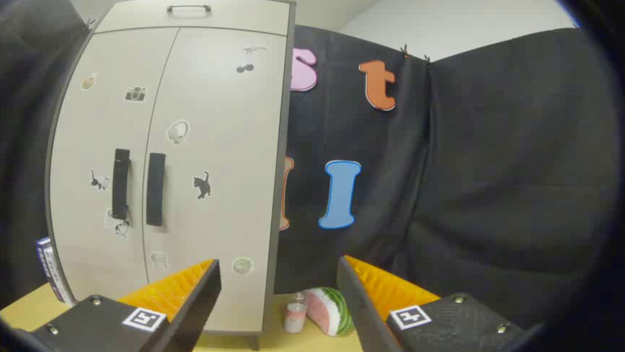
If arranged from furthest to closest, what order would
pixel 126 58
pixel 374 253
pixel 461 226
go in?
1. pixel 374 253
2. pixel 461 226
3. pixel 126 58

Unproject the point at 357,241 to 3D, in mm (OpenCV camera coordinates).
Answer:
(212, 336, 998)

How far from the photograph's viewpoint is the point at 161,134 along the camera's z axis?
36.3 centimetres

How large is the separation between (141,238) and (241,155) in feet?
0.956

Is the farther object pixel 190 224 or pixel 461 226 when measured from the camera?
pixel 461 226

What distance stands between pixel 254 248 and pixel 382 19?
6.488 ft

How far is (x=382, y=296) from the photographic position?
108 millimetres

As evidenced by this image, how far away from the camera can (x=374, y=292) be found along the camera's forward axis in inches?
4.43

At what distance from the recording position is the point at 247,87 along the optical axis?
0.417 meters

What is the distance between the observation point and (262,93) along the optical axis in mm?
427

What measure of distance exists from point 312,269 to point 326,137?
64.8 cm

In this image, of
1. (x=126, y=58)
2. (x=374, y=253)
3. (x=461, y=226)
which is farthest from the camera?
(x=374, y=253)

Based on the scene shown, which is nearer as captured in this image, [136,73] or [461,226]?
[136,73]

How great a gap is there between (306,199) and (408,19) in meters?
1.514

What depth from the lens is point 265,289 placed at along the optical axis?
451 millimetres

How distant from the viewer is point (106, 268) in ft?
1.072

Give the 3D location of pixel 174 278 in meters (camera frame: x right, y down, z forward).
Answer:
(-0.079, 0.072, 0.107)

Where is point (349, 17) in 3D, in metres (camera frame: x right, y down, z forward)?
(0.477, -1.902, 1.911)

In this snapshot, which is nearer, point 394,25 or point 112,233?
point 112,233

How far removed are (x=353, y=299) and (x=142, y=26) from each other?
669mm

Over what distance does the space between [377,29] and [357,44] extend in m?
0.787

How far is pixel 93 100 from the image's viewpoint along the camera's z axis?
29.5 centimetres

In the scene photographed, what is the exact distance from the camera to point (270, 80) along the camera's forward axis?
1.416ft
